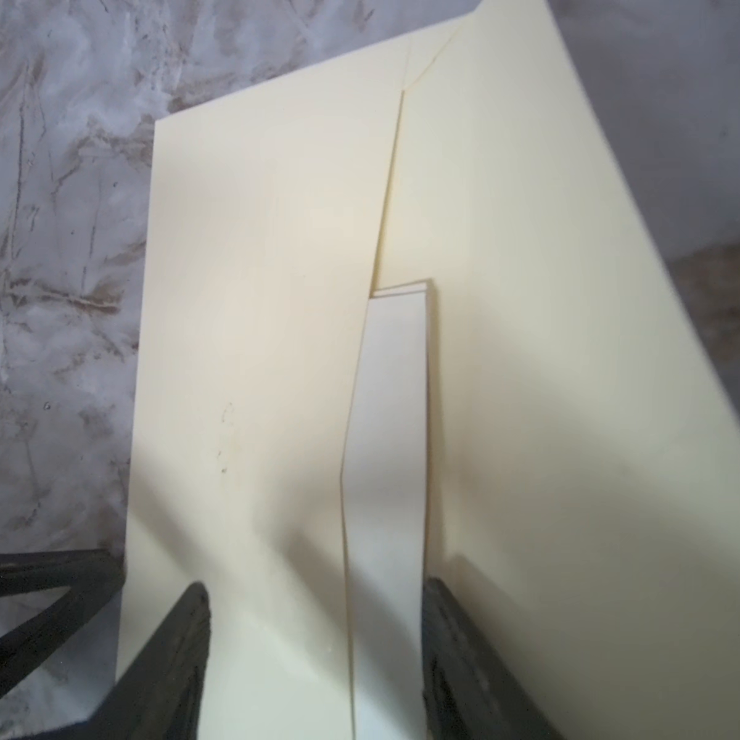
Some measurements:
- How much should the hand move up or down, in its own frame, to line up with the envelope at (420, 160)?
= up by 8.4 centimeters
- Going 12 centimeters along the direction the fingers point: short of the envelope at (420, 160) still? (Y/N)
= N
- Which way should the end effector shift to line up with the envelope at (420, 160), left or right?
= right
